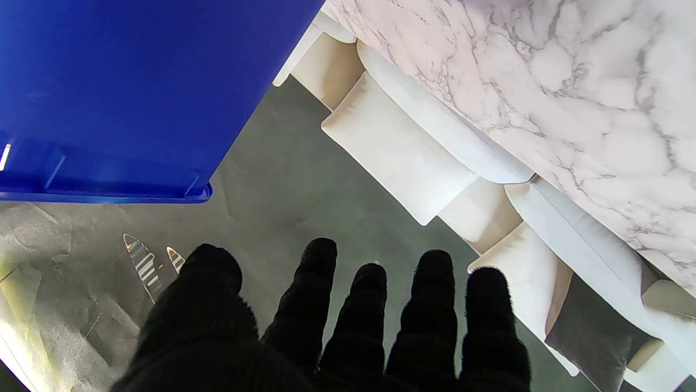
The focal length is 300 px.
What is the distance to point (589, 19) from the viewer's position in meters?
0.17

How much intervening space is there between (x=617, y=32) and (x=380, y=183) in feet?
1.53

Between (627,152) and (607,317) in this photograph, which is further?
(607,317)

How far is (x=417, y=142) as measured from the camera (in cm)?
60.4

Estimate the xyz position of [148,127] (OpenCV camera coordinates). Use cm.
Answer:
(-10.1, -4.2, 15.4)

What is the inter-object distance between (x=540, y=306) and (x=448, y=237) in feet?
0.72

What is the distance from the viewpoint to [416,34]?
1.035 ft

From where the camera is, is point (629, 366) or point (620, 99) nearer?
point (620, 99)

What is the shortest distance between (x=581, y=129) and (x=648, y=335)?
0.61 metres

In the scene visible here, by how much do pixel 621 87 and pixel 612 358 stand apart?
648 millimetres

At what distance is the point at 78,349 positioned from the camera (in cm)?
68.4

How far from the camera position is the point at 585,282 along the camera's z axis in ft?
1.87

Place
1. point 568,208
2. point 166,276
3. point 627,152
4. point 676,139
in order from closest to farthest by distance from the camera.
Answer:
point 676,139 < point 627,152 < point 568,208 < point 166,276

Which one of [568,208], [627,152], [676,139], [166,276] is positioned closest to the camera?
[676,139]

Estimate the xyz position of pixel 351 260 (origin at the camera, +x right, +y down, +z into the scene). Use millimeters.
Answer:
(21, 110, 629)

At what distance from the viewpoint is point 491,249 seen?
591 millimetres

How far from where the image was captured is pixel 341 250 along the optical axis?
2.077 feet

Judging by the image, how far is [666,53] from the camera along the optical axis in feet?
0.49

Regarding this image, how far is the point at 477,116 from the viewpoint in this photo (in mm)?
376

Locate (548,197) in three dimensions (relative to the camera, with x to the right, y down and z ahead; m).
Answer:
(0.392, -0.021, 0.560)

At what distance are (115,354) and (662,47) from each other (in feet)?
3.12

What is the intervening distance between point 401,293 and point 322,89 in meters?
0.45
